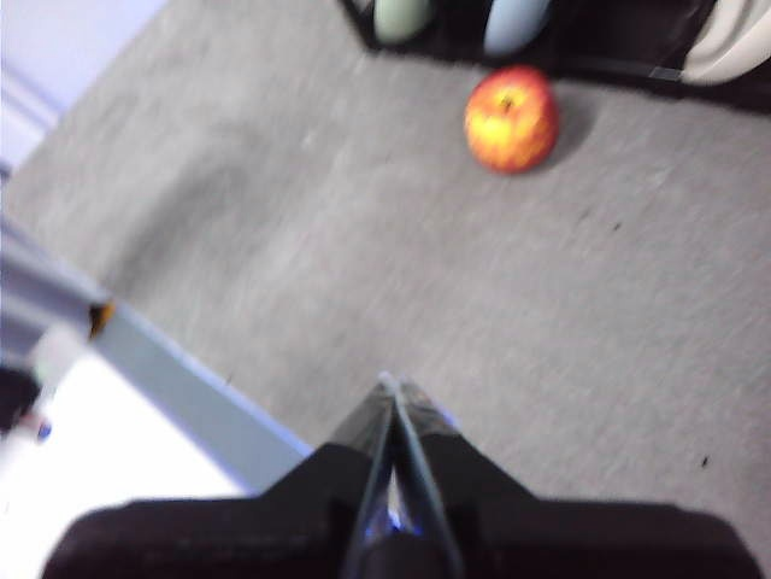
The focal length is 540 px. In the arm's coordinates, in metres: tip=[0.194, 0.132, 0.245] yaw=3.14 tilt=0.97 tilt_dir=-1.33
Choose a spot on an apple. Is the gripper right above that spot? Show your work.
Apple: pixel (512, 117)
Going straight down, the gripper lands at: (521, 532)
Gap right in the image ≈ 0.035 m
Gap up in the image ≈ 0.260 m
Image right, in the arm's axes = (cos(yaw), sin(yaw)) = (cos(3.14), sin(3.14)) = (-1.000, 0.002)
Image up, in the arm's axes = (-sin(yaw), cos(yaw)) = (-0.002, -1.000)
Move = gap right · image right + gap up · image up = 0.035 · (-1.000, 0.002) + 0.260 · (-0.002, -1.000) = (-0.036, -0.260) m
Target = tip + move = (0.194, 0.132) + (-0.036, -0.260) = (0.158, -0.128) m
Length of the move = √((-0.036)² + (-0.260)²) = 0.262 m
Lined up (within 0.02 m)? 0.262 ≥ 0.02, so no
